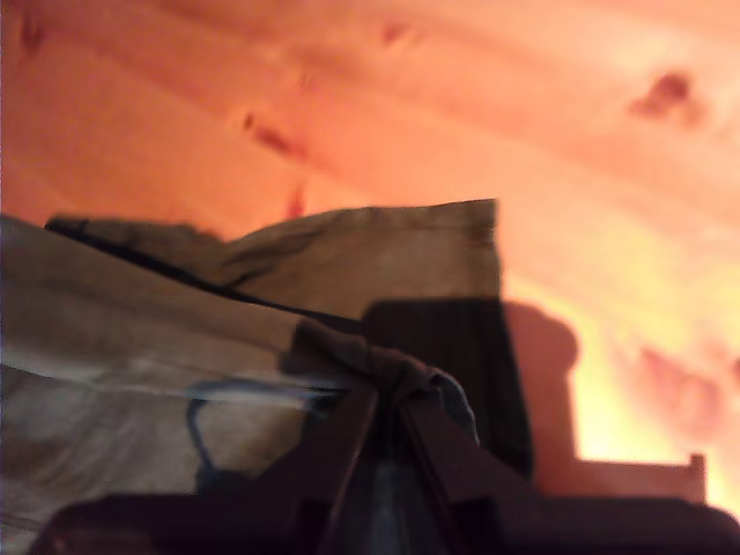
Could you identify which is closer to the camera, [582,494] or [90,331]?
[582,494]

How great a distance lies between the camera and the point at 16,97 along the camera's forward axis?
392 mm

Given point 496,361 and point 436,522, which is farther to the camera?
point 496,361

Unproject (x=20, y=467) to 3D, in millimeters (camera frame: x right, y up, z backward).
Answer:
(-180, -96, -265)

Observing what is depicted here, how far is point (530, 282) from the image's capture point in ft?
0.78

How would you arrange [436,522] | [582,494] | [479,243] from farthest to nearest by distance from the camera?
1. [479,243]
2. [582,494]
3. [436,522]

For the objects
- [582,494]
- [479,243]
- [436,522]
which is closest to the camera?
[436,522]

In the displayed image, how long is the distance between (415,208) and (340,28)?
0.13 meters

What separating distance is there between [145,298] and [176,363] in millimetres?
37

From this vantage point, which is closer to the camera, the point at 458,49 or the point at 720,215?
the point at 720,215

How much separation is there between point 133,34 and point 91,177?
114mm

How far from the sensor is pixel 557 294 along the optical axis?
0.763 ft

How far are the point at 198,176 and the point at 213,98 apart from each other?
5.5cm

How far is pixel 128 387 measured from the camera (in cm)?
25.6

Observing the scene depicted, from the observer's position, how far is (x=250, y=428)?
241mm

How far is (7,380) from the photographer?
10.88 inches

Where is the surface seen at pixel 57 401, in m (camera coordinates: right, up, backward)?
(-0.163, -0.063, -0.269)

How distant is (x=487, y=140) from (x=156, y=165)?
0.20 m

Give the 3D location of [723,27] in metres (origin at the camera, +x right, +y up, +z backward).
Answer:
(0.165, 0.119, -0.250)

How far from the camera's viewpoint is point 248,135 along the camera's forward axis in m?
0.31

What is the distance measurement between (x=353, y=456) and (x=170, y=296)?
187mm

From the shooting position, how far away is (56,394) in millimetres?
270

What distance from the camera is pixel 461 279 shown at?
250mm
